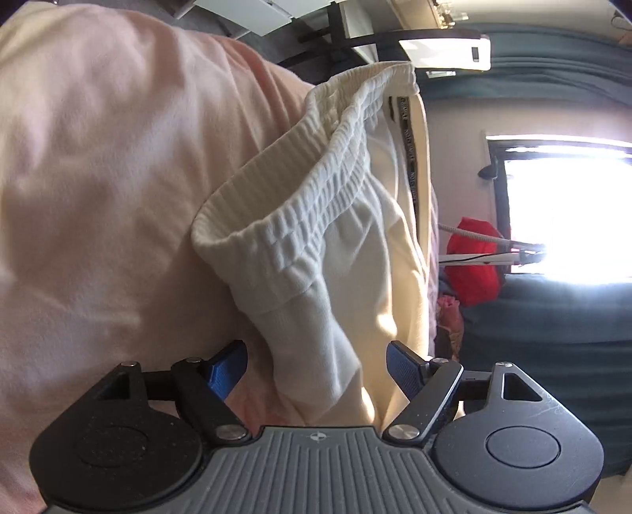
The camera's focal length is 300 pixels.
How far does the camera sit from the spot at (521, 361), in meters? 1.32
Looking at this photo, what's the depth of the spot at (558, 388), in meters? 1.20
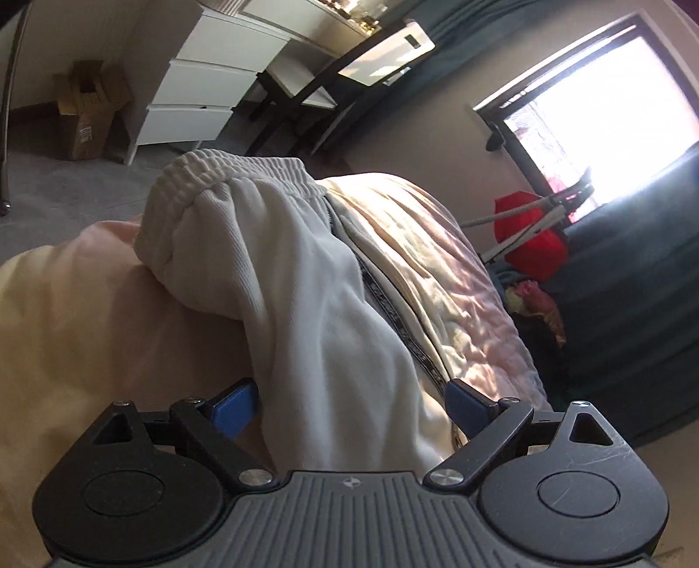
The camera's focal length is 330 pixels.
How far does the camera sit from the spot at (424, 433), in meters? 0.31
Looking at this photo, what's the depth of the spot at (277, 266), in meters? 0.19
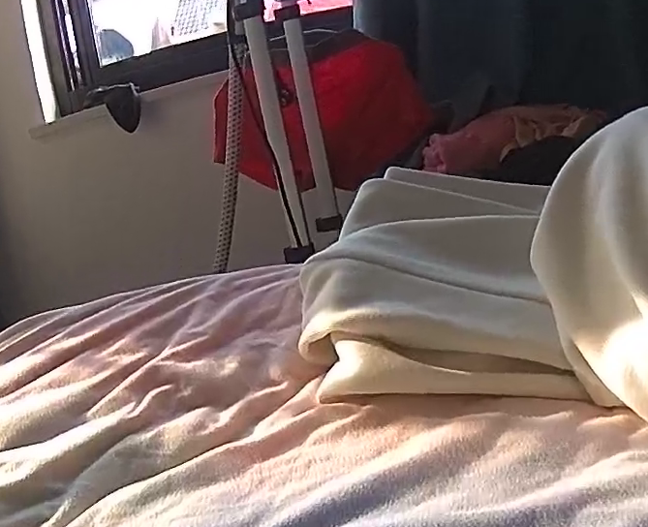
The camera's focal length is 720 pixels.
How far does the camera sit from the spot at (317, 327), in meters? 0.47
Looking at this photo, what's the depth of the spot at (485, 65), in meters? 1.49
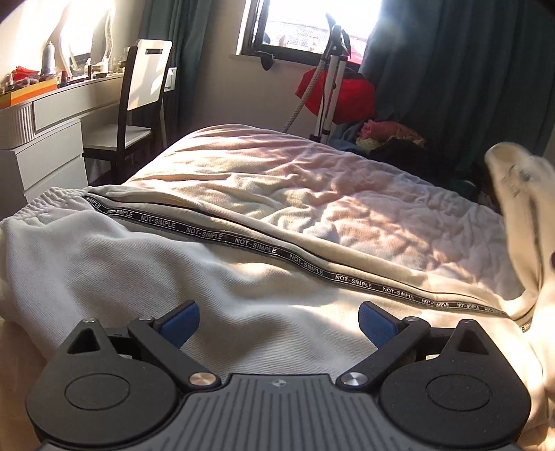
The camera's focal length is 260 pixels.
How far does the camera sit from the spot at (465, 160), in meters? 1.29
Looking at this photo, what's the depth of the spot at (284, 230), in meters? 0.28
